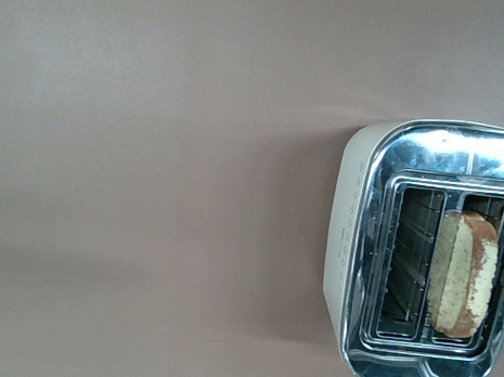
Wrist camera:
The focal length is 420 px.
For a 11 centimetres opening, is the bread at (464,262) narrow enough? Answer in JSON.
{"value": true}
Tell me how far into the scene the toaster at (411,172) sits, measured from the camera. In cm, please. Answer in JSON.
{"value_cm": 34.9}
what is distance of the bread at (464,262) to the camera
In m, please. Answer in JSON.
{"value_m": 0.335}
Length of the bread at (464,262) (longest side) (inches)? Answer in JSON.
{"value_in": 4.2}
